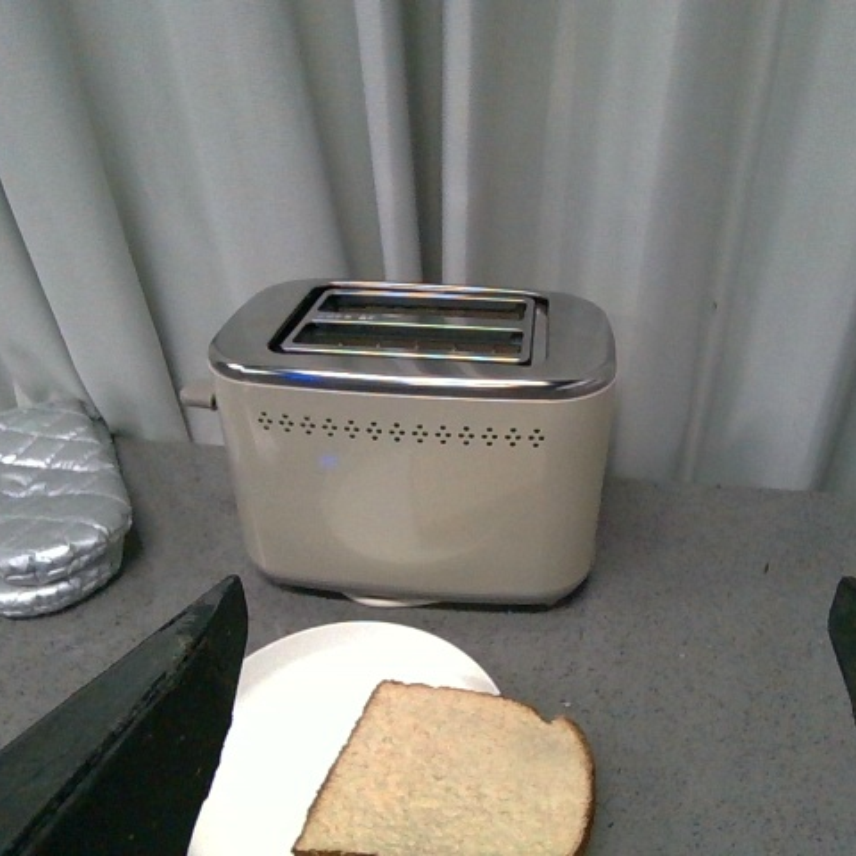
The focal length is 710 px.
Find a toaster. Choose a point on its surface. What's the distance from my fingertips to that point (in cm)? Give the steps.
Where the fingertips would meet: at (521, 596), depth ≈ 10.0 cm
Toaster: at (419, 448), depth ≈ 41.8 cm
Forward = object depth - fingertip depth = 41.8 - 10.0 = 31.8 cm
Right of the fingertips ≈ -3.5 cm
Down from the fingertips ≈ -1.6 cm
Total distance = √(forward² + right² + down²) = √(31.8² + (-3.5)² + (-1.6)²) = 32.0 cm
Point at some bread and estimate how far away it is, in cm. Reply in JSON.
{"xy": [457, 776], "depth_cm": 35.5}
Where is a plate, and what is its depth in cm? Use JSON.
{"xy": [298, 712], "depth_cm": 42.0}
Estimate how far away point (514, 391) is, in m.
0.396
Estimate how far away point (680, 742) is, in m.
0.401
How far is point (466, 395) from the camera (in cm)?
39.7
